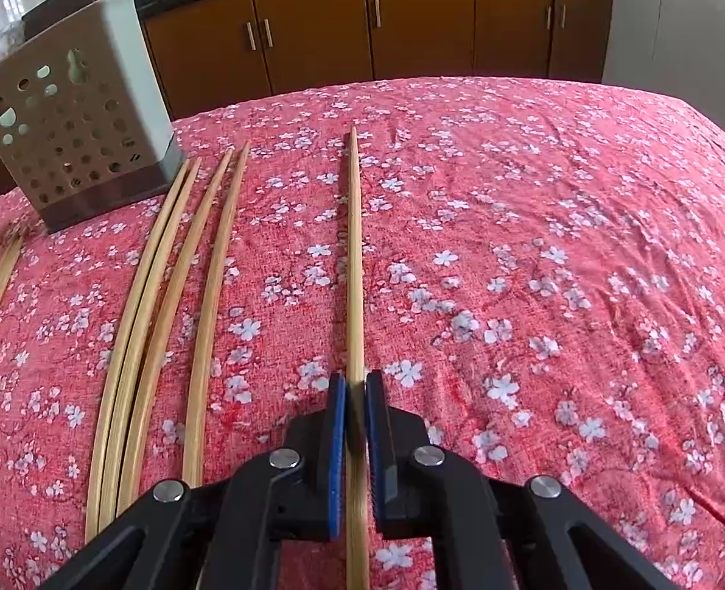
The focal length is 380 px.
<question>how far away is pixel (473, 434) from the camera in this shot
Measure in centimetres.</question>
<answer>11.9 cm</answer>
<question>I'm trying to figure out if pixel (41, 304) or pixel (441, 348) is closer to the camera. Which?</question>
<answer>pixel (441, 348)</answer>
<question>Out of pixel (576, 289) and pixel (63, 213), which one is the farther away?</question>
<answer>pixel (63, 213)</answer>
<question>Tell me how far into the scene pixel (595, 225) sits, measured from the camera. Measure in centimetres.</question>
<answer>18.1 cm</answer>
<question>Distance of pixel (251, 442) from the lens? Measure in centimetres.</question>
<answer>12.2 cm</answer>
